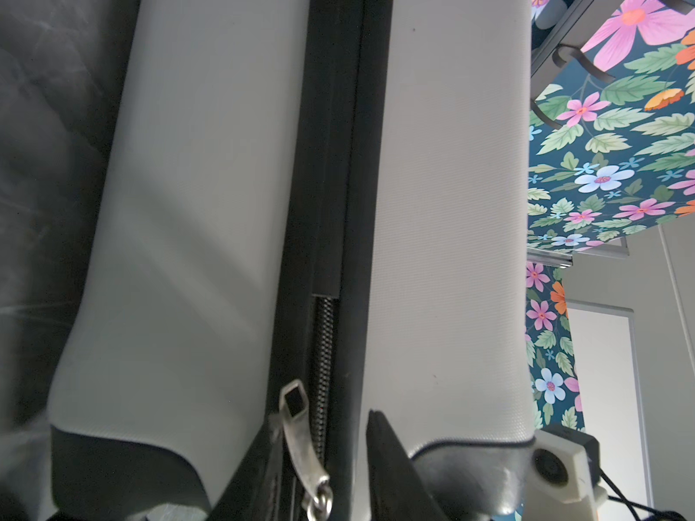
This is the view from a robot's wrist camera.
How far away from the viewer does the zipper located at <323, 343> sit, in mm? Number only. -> 103
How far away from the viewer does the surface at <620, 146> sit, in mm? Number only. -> 547
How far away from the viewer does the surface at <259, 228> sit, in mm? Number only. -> 107
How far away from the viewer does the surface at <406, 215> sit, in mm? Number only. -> 112
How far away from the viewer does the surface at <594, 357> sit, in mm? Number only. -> 974
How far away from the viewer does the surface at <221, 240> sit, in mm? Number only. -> 105
